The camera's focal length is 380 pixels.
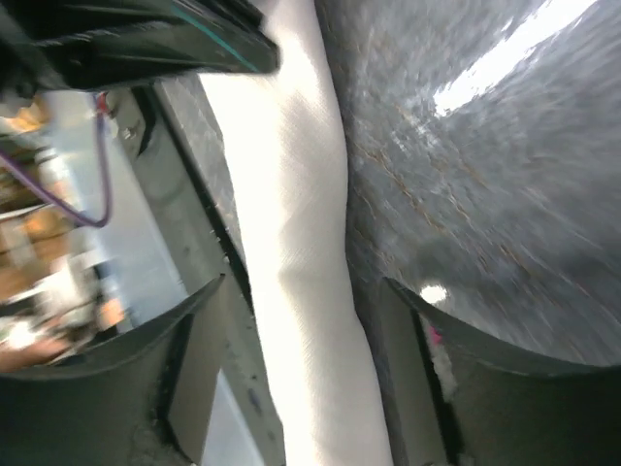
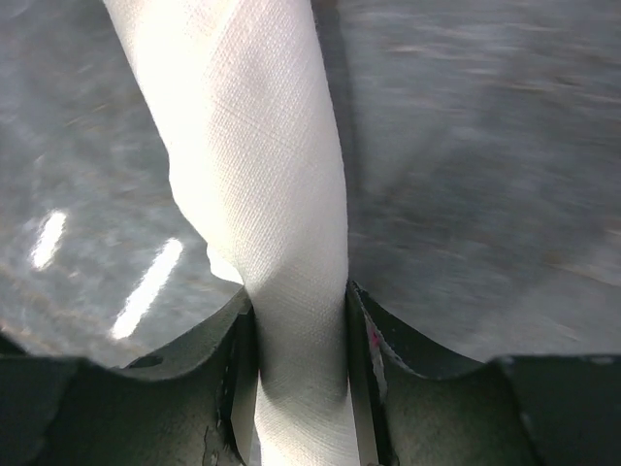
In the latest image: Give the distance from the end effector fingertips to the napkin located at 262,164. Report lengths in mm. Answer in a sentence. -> The napkin located at 262,164 is 61 millimeters away.
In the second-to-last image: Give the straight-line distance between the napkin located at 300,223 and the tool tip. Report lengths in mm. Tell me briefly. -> Roughly 27 millimeters.
